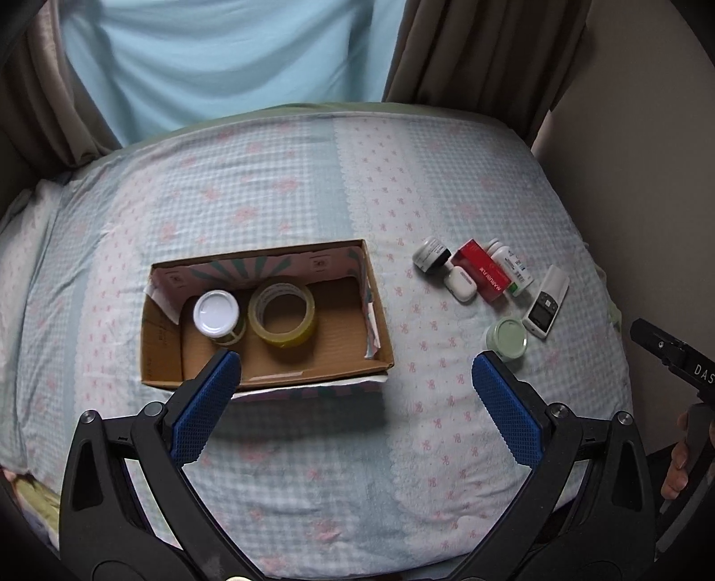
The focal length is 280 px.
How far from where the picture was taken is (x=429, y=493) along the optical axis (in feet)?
0.955

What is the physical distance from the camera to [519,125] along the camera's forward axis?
2.423 feet

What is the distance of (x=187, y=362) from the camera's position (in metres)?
0.356

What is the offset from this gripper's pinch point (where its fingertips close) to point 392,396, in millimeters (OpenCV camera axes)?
(51, 126, 238)

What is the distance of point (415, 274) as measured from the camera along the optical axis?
462mm

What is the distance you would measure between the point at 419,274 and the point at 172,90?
39.83 inches

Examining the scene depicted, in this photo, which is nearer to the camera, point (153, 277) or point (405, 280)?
point (153, 277)

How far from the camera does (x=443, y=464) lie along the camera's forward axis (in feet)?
1.027

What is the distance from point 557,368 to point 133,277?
2.736ft

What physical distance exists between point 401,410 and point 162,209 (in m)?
0.649

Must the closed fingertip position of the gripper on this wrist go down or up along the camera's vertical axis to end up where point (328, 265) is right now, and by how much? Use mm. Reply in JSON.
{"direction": "up", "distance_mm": 65}

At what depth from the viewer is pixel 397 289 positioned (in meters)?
0.448

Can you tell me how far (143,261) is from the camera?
44.2 cm

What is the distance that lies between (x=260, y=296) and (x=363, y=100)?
0.871 m

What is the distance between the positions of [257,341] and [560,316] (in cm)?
54.3

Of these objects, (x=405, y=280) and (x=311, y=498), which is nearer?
(x=311, y=498)

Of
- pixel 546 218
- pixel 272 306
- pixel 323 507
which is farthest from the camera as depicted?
pixel 546 218

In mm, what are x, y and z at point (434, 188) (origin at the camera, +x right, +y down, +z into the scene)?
(174, -219, 569)

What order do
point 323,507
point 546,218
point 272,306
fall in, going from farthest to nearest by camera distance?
point 546,218
point 272,306
point 323,507

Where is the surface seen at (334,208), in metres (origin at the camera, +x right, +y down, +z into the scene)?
(-0.043, -0.148, 0.512)

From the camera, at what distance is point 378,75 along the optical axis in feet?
2.441

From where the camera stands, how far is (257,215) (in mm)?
497

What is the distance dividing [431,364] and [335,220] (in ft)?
1.001

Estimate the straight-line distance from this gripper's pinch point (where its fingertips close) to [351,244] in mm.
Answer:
256

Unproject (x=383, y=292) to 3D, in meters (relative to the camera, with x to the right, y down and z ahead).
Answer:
(0.043, 0.011, 0.445)

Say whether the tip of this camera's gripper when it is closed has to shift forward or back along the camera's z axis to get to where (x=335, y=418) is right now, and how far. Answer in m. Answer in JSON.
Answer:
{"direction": "forward", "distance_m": 0.222}

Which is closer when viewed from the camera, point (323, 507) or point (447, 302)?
point (323, 507)
